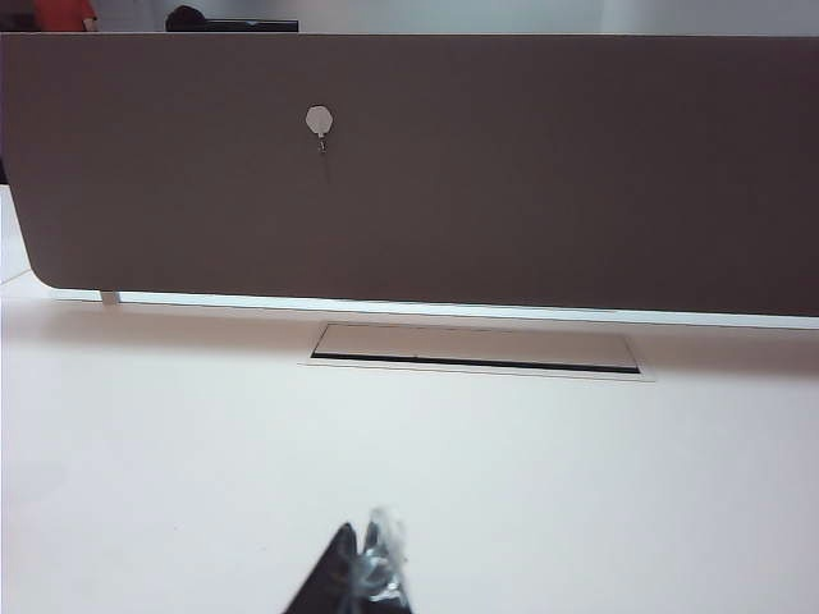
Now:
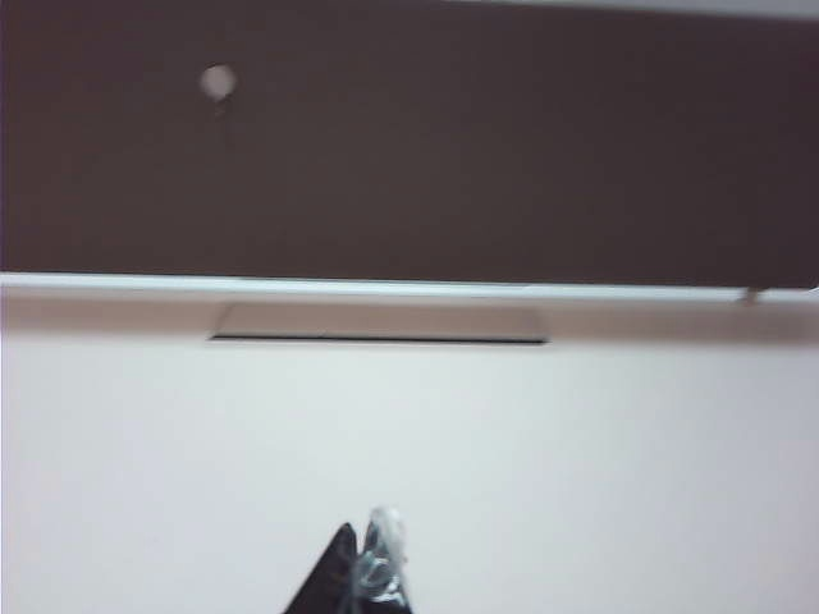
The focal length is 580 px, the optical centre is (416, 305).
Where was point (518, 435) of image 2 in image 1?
[605, 466]
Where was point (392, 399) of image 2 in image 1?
[478, 423]
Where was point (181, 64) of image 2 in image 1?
[286, 105]
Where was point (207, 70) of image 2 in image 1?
[310, 110]
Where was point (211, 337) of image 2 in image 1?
[309, 356]
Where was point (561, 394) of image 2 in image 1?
[649, 424]
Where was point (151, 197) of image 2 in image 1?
[258, 226]
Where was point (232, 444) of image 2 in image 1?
[329, 461]
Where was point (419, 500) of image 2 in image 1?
[504, 527]
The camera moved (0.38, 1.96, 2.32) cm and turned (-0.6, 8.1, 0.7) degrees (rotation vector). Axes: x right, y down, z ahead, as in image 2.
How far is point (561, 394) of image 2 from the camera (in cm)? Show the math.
Match in image 1: (649, 424)
Lens distortion: small
Corrected for the turn = (649, 424) rotated by (0.6, -8.1, -0.7) degrees = (559, 410)
Shift in y = 410 − 394 = 16 px
Pixels from centre = 410 − 305 = 105 px
Depth = (focal length × move down − pixels from centre × move ahead) ÷ shift = (580 × 1.96 − 105 × 2.32) ÷ 16 = (1136.8 − 243.6) ÷ 16 = 893.2 ÷ 16 = 55.8 cm
